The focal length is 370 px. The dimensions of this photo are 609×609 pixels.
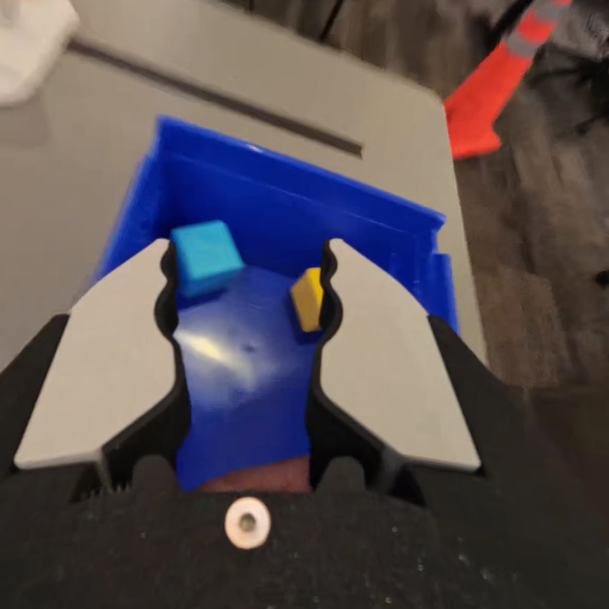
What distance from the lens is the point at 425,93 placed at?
0.530 metres

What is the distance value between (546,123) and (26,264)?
2727mm

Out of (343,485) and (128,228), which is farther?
(128,228)

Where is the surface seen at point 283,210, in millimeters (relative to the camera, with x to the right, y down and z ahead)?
(-18, -73, 274)

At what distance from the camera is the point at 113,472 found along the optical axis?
0.062 meters

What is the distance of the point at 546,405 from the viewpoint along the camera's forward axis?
4.502 ft

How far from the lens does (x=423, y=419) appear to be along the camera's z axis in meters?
0.073

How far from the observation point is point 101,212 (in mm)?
275

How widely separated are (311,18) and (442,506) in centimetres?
220.2

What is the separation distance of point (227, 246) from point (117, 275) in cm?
17.0

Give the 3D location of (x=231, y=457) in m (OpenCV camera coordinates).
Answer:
(-0.053, 0.103, 0.259)

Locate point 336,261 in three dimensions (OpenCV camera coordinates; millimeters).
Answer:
(9, -14, 114)

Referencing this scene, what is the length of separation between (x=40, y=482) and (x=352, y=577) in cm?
4.7

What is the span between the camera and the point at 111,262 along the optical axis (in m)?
0.170

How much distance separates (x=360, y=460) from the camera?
2.84 inches

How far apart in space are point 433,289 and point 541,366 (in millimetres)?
1435

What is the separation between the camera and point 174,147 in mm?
224

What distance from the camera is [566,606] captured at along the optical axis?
2.15 inches

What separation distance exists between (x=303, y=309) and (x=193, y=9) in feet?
1.305

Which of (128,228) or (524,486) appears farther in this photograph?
(128,228)
